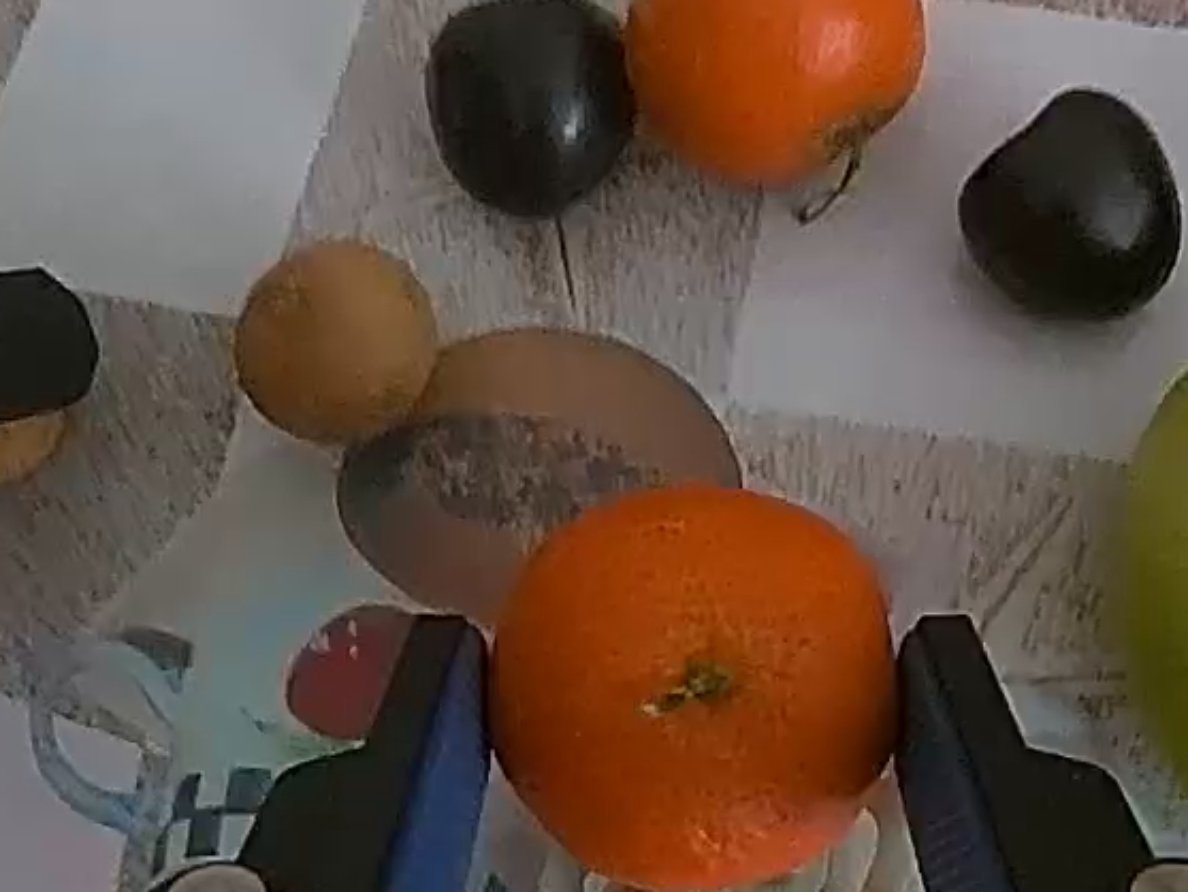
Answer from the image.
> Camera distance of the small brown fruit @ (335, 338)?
15.0 centimetres
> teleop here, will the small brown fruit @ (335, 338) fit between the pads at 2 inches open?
yes
